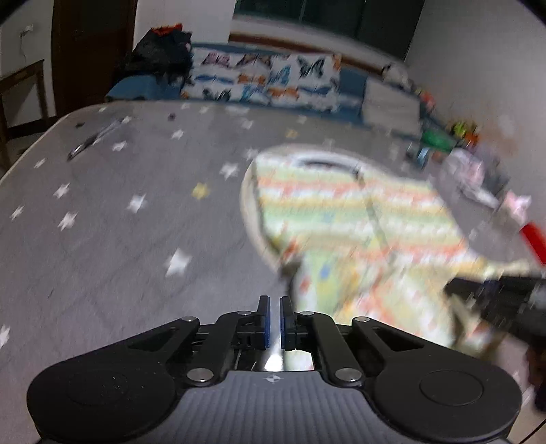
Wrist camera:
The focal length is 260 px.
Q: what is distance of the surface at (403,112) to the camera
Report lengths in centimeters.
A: That's 181.9 centimeters.
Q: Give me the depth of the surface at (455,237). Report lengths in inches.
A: It's roughly 13.1 inches from the lens.
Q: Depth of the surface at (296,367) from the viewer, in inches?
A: Around 6.3 inches.
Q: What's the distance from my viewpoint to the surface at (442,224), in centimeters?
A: 35.3 centimeters or so.
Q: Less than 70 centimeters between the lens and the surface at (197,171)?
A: Yes
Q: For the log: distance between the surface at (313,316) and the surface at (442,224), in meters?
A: Roughly 0.365 meters.
